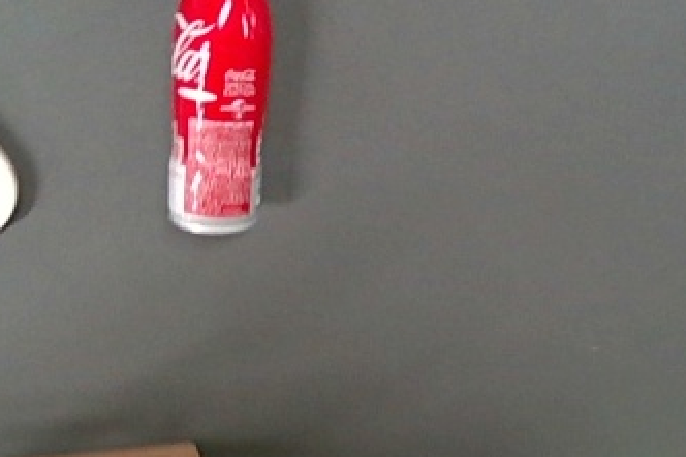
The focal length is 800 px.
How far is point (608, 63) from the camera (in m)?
0.47
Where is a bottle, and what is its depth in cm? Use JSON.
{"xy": [224, 21], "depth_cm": 40.4}
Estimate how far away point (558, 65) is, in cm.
47.3
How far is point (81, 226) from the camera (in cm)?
49.1
